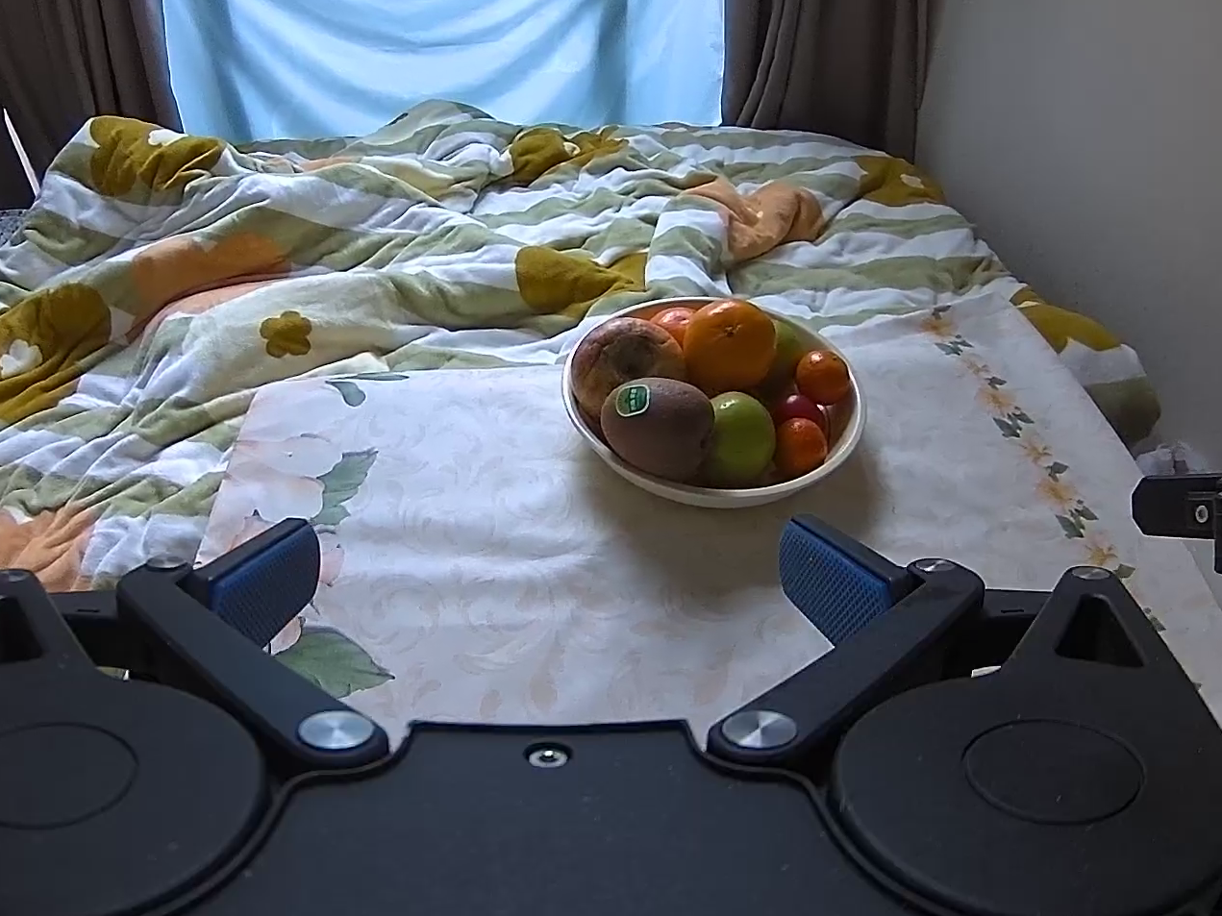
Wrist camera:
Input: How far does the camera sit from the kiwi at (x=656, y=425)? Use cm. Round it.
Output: 37 centimeters
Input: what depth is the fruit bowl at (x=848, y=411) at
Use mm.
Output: 434 millimeters
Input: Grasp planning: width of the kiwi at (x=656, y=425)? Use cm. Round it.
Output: 6 centimeters
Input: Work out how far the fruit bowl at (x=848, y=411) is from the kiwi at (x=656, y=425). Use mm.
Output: 150 millimeters
